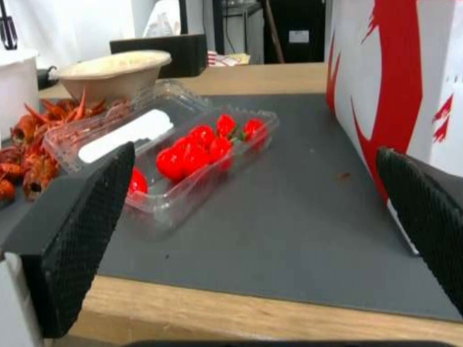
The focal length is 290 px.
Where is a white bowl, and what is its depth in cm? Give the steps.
Position in the image: (114, 77)
Opposite edges: (65, 87), (159, 69)
Size in the image = √((159 − 65)² + (87 − 69)²) = 96 px
Actual size ≈ 15.6 cm
Depth = focal length × actual size ÷ size in the image = 290 × 15.6 ÷ 96 = 47.1 cm
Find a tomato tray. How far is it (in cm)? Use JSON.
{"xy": [158, 210], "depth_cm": 25.3}
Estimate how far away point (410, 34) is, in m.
0.20
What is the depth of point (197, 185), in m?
0.28
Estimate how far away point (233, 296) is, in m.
0.20
